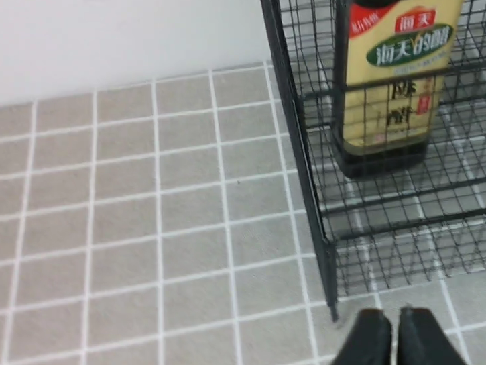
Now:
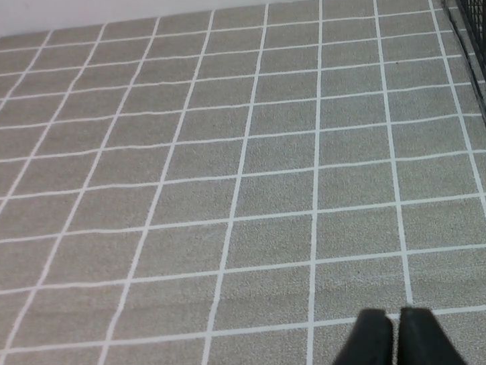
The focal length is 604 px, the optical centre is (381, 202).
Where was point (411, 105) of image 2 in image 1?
[253, 243]
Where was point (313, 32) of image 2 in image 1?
[148, 135]
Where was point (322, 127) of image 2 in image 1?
[165, 279]
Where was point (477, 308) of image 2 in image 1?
out of view
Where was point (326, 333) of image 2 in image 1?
out of view
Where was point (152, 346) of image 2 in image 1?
out of view
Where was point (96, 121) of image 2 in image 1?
out of view
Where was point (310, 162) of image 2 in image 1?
[155, 329]
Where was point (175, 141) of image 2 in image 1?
[13, 307]
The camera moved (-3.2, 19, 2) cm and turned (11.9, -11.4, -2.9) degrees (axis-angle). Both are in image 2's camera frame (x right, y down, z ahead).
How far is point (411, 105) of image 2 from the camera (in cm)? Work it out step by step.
In image 1: (253, 243)
Lens distortion: small
With the camera's turn undone = (253, 243) rotated by (-11.9, 11.4, 2.9) degrees = (368, 367)
Parallax in y = 367 - 105 = 262 px
Pixels from centre = 367 - 202 = 165 px
Depth = (focal length * move down - pixels from centre * move ahead) / parallax = (604 * 19 - 165 * 2) / 262 = (11476 - 330) / 262 = 11146 / 262 = 42.5 cm
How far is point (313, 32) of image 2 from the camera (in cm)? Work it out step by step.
In image 1: (148, 135)
Lens distortion: small
With the camera's turn undone = (148, 135) rotated by (-11.9, 11.4, 2.9) degrees = (279, 253)
Parallax in y = 253 - 32 = 221 px
Pixels from centre = 253 - 202 = 51 px
Depth = (focal length * move down - pixels from centre * move ahead) / parallax = (604 * 19 - 51 * 2) / 221 = (11476 - 102) / 221 = 11374 / 221 = 51.5 cm
